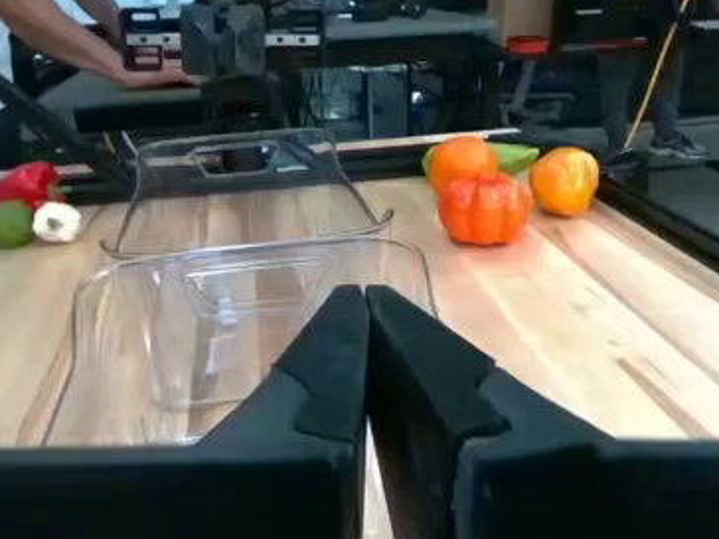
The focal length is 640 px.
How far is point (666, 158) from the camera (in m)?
2.825
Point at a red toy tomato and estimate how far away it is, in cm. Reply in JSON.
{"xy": [486, 200], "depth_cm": 56.4}
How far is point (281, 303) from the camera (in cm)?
49.2
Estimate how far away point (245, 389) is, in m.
0.399
